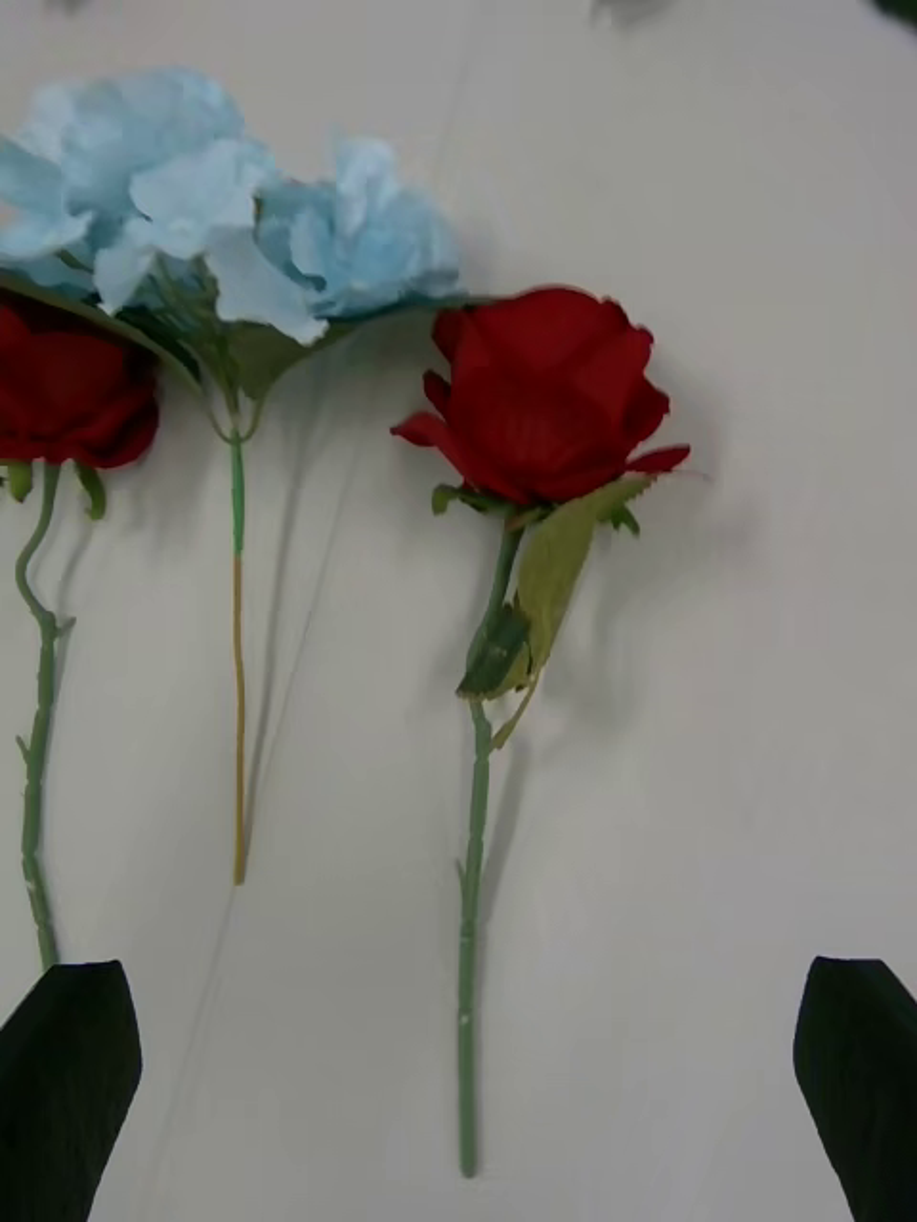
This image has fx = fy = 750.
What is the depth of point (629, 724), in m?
0.26
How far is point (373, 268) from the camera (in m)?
0.22
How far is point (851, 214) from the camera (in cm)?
24.3
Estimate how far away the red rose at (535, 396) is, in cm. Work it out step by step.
True size ≈ 7.6 cm
Edge pixels: (400, 436), (644, 365)
Apparent size = √((644 − 400)² + (436 − 365)²) = 254 px
Depth = focal length × true size / apparent size = 750 × 7.6 / 254 = 22.4 cm
